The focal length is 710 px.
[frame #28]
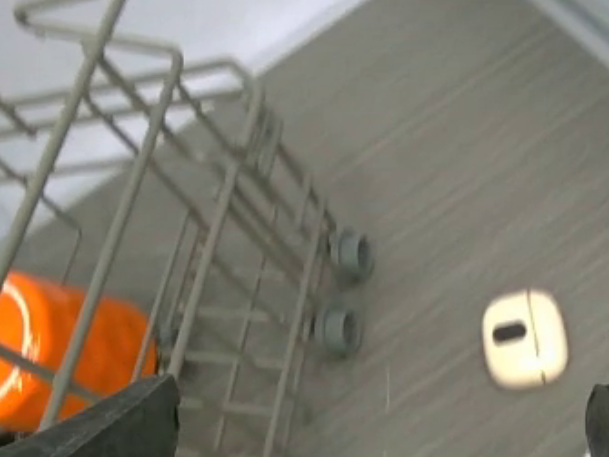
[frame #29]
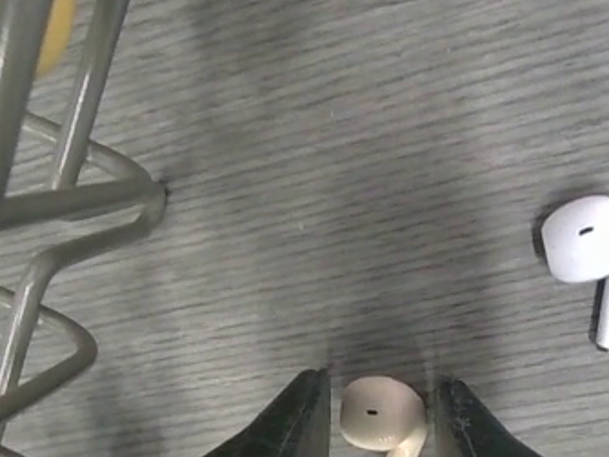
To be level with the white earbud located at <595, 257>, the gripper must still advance 7mm.
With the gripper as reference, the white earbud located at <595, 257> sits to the right.
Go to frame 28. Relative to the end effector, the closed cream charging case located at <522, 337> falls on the right.
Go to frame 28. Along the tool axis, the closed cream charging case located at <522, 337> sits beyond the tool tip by 153mm.
